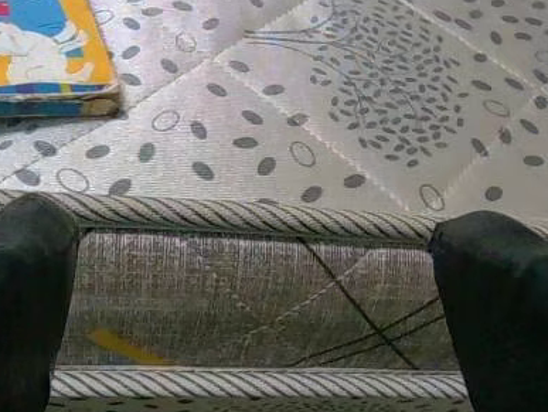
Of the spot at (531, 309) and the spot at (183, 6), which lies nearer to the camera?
spot at (531, 309)
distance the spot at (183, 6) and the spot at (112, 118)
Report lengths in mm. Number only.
69
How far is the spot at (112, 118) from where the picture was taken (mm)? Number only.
196
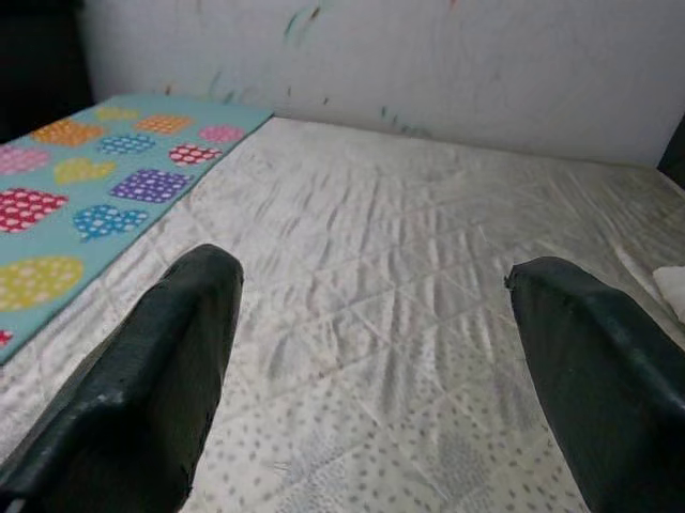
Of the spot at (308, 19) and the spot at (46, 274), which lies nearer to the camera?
spot at (46, 274)
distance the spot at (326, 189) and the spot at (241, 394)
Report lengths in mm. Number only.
578
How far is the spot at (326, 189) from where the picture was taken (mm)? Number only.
997
